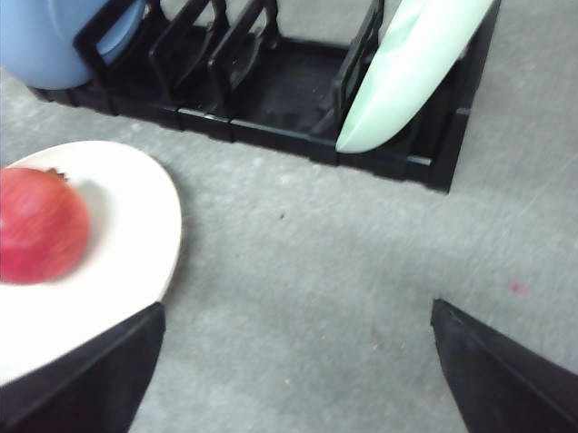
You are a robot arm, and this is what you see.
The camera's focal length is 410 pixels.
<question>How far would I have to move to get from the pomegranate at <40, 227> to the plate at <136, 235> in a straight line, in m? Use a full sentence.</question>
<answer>The 3D distance between the pomegranate at <40, 227> and the plate at <136, 235> comes to 0.067 m.</answer>
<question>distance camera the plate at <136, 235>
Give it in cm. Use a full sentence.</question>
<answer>The plate at <136, 235> sits 31.4 cm from the camera.</answer>
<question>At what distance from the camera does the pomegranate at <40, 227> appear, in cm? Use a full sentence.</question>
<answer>Along the camera's viewing axis, the pomegranate at <40, 227> is 25.9 cm out.</answer>
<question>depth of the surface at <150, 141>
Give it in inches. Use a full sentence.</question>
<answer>The camera is separated from the surface at <150, 141> by 14.2 in.</answer>
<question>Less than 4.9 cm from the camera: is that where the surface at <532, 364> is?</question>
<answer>Nope.</answer>
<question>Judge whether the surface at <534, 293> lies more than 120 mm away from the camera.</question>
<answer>Yep.</answer>
